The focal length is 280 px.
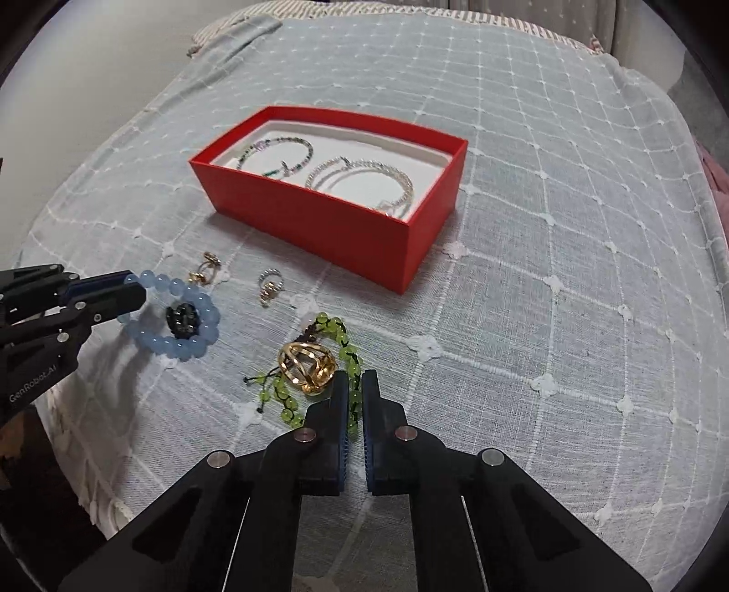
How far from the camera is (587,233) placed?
170mm

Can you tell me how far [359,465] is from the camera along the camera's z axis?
11.3cm

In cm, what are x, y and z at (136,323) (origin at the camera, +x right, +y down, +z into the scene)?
(-16.2, 1.2, 15.8)

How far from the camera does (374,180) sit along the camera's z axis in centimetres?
15.9

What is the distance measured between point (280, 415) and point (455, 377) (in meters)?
0.089

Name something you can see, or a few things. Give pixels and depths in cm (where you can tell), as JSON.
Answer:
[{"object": "gold ring", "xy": [309, 366]}, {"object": "grey checked bedspread", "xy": [546, 227], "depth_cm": 17.5}, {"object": "green bead bracelet", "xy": [355, 368]}, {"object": "red box", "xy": [328, 223], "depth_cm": 13.9}]

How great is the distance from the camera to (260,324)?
15.6 cm

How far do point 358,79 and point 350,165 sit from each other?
34.8 cm

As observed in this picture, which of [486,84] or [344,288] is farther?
[486,84]

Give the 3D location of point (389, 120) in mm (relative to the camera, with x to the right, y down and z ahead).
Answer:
(23, -127, 158)

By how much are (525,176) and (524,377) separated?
0.634 ft

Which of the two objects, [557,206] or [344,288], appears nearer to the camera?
[344,288]

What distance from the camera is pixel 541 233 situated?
172 mm

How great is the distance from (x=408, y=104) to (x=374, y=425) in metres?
0.367

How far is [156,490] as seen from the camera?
10.4 cm

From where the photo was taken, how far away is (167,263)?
18.6 cm

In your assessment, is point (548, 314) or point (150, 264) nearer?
point (548, 314)

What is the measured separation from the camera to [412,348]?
14.1 cm
